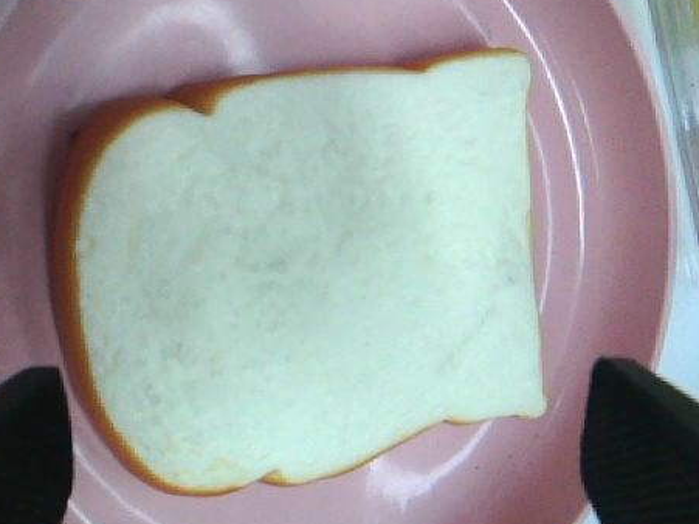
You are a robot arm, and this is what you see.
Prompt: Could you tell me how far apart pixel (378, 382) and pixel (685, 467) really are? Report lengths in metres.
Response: ~0.108 m

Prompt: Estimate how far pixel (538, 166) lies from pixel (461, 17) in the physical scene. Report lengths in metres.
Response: ~0.053 m

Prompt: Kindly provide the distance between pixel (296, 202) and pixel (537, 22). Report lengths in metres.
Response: ~0.097 m

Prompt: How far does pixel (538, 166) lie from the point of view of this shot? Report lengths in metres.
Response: ~0.239 m

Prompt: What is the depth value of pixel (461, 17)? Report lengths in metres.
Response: ~0.218 m

